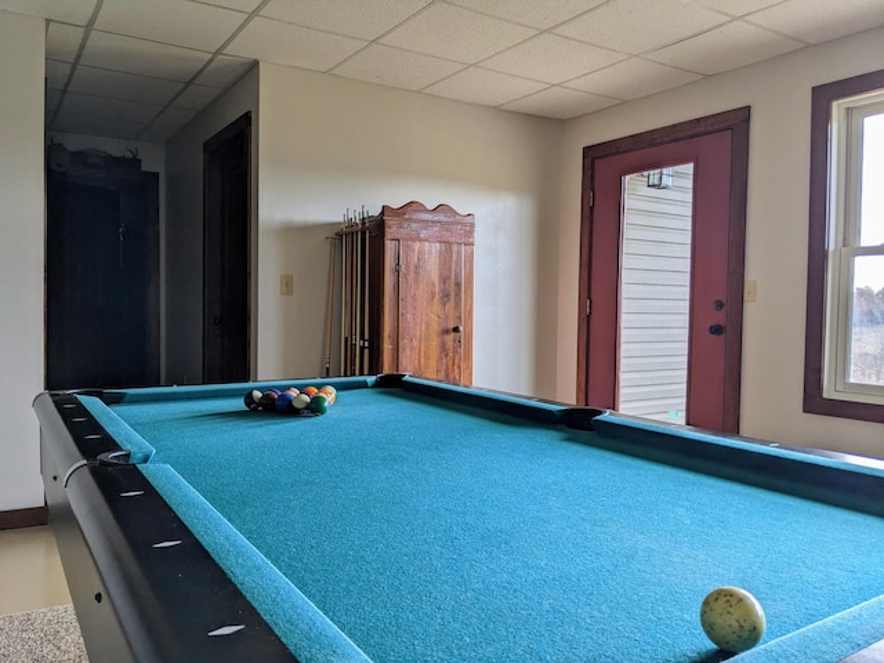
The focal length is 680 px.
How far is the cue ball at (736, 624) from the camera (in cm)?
66.3
